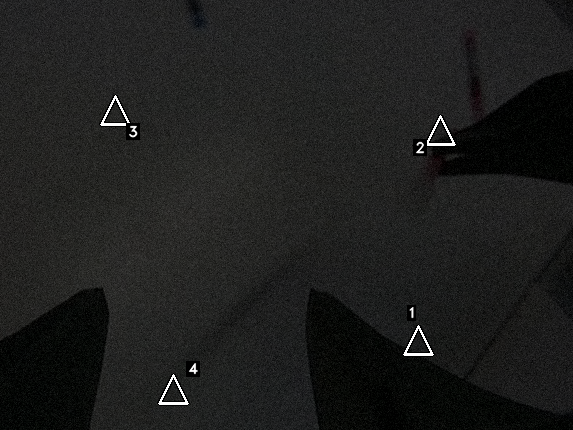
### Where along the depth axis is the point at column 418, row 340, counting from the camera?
approximately 55.7 centimeters

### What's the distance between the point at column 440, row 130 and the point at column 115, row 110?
approximately 34.3 centimeters

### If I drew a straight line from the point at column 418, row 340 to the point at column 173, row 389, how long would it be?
approximately 24.0 centimeters

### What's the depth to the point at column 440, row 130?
approximately 63.7 centimeters

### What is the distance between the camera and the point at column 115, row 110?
approximately 49.0 centimeters

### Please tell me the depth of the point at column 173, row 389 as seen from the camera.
approximately 44.8 centimeters

